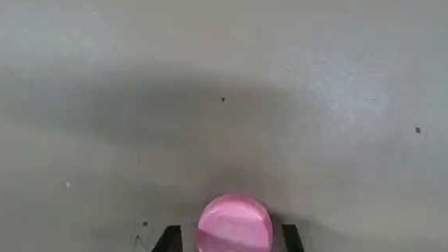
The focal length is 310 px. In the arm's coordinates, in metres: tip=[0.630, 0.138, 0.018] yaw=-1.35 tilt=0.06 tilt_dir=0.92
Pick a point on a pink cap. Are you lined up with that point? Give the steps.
Pink cap: at (234, 232)
Where the gripper would land: (233, 236)
Offset right in the image ≈ 0.001 m
Offset up in the image ≈ 0.006 m
Image right, in the arm's axes = (cos(yaw), sin(yaw)) = (cos(-1.35), sin(-1.35)) = (0.219, -0.976)
Image up, in the arm's axes = (-sin(yaw), cos(yaw)) = (0.976, 0.219)
Move = offset right * image right + offset up * image up = 0.001 * (0.219, -0.976) + 0.006 * (0.976, 0.219) = (0.006, 0.000) m
New position = tip + move = (0.630, 0.138) + (0.006, 0.000) = (0.636, 0.138) m
Length of the move = sqrt(0.006^2 + 0.000^2) = 0.006 m
Lined up (within 0.02 m)? 0.006 < 0.02, so yes
